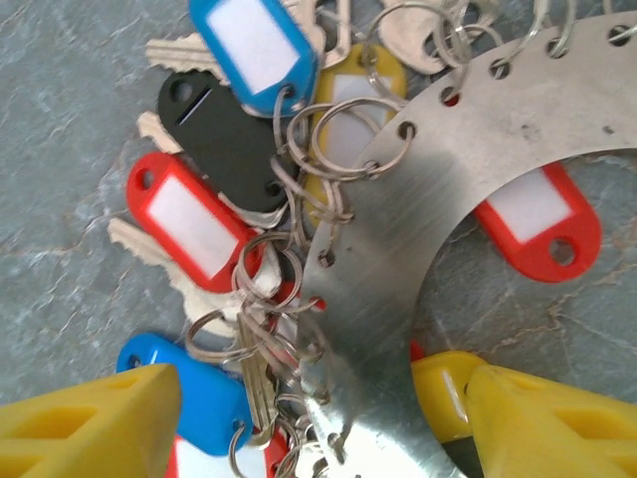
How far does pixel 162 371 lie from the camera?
0.280 feet

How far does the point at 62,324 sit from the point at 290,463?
0.09 meters

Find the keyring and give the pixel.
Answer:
(468, 189)

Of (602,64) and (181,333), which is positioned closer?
(602,64)

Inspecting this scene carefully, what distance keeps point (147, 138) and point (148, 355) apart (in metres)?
0.07

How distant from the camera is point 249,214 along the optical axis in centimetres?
10.7

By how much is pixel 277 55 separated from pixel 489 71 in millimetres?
49

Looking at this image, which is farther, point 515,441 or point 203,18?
point 203,18

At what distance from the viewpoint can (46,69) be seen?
0.398 ft

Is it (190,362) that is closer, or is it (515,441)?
(515,441)

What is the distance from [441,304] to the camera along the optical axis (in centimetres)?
9.7

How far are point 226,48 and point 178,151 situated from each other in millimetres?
31

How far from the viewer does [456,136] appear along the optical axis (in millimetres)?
88

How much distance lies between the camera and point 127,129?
116mm

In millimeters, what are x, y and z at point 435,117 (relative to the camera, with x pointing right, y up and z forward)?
(26, 27, 89)

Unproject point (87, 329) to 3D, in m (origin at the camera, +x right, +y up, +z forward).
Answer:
(-0.077, -0.030, 0.126)

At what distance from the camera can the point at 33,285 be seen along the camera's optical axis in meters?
0.13

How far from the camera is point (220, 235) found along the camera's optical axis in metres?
0.10
